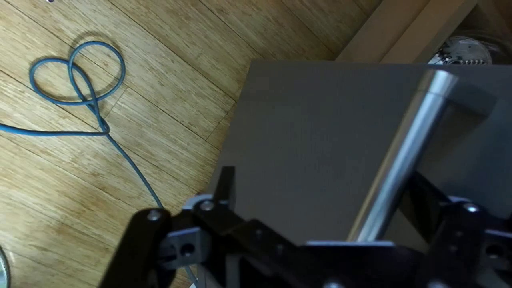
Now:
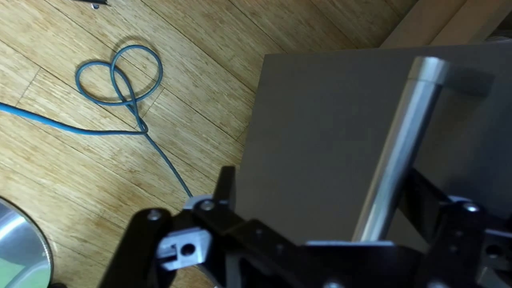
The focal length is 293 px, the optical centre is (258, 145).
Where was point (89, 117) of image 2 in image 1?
[46, 117]
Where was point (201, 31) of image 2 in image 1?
[165, 27]
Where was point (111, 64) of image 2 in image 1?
[69, 61]
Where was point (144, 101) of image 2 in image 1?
[106, 100]
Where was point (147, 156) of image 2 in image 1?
[110, 158]
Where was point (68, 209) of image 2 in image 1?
[25, 216]
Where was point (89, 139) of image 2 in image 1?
[47, 141]
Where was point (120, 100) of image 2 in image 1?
[79, 99]
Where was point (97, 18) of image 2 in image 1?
[51, 12]
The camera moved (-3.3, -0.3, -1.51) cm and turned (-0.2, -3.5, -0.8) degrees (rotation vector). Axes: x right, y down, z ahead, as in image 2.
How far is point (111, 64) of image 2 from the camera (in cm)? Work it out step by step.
Match in image 1: (69, 61)
Lens distortion: small
Without the rotation = (69, 61) rotated by (0.2, 3.5, 0.8) degrees = (94, 61)
Parallax in x = 94 − 111 = -17 px
Pixels from centre = 94 − 258 = -164 px
Depth = (focal length × move right − pixels from centre × move ahead) ÷ parallax = (293 × (-3.3) − (-164) × (-1.51)) ÷ (-17) = (-966.9 − 247.64) ÷ (-17) = -1214.54 ÷ (-17) = 71.4 cm
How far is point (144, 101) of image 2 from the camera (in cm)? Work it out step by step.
Match in image 1: (106, 100)
Lens distortion: small
Without the rotation = (106, 100) rotated by (0.2, 3.5, 0.8) degrees = (129, 98)
Parallax in x = 129 − 144 = -15 px
Pixels from centre = 129 − 258 = -129 px
Depth = (focal length × move right − pixels from centre × move ahead) ÷ parallax = (293 × (-3.3) − (-129) × (-1.51)) ÷ (-15) = (-966.9 − 194.79) ÷ (-15) = -1161.69 ÷ (-15) = 77.4 cm
